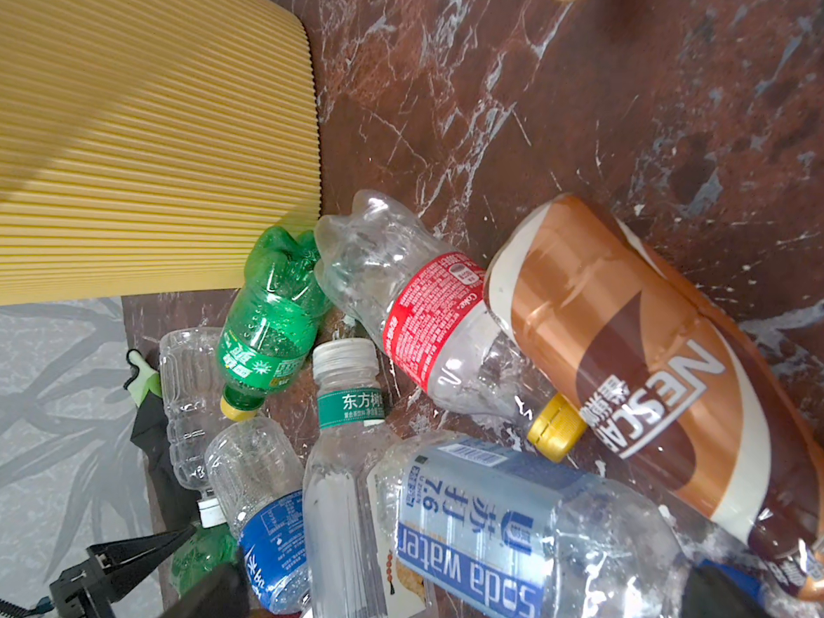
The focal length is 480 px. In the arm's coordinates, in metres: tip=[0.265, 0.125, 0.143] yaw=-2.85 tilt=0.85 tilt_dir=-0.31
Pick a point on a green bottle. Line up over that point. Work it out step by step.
Green bottle: at (281, 303)
Going straight down, the gripper lands at: (633, 470)
Error right in the picture ~ -0.227 m
Error up in the picture ~ 0.053 m
Picture right, in the arm's axes = (cos(yaw), sin(yaw)) = (cos(-2.85), sin(-2.85)) = (-0.958, -0.287)
Picture up, in the arm's axes = (-sin(yaw), cos(yaw)) = (0.287, -0.958)
Move = error right * picture right + error up * picture up = -0.227 * (-0.958, -0.287) + 0.053 * (0.287, -0.958) = (0.233, 0.014) m
Target = tip + move = (0.265, 0.125) + (0.233, 0.014) = (0.498, 0.139) m
Distance to move = sqrt(0.233**2 + 0.014**2) = 0.233 m
Lined up before the move (within 0.02 m)? 0.233 >= 0.02, so no
